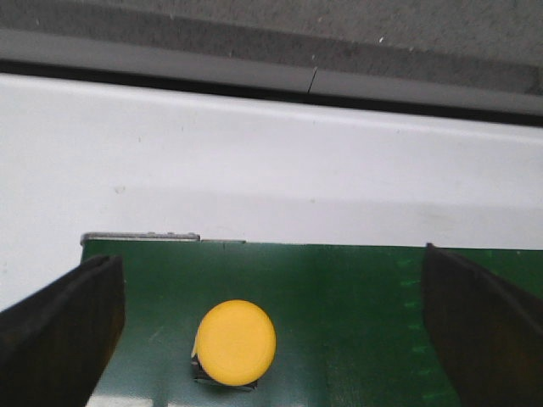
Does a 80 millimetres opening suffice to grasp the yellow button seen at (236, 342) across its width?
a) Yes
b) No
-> a
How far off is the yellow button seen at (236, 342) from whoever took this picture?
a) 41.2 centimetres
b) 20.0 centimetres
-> b
